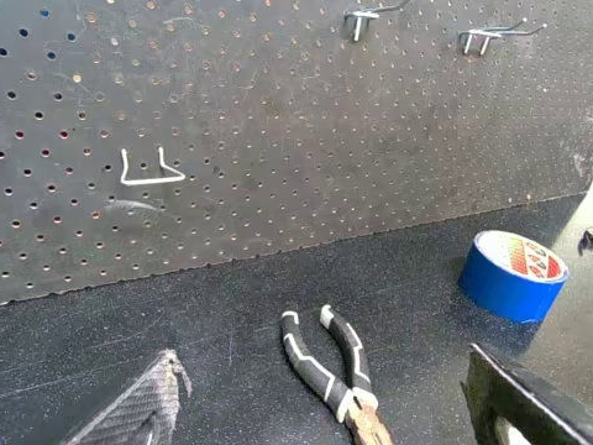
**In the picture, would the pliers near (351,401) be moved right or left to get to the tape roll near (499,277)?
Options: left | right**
right

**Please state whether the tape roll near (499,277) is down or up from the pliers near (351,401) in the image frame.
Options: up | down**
up

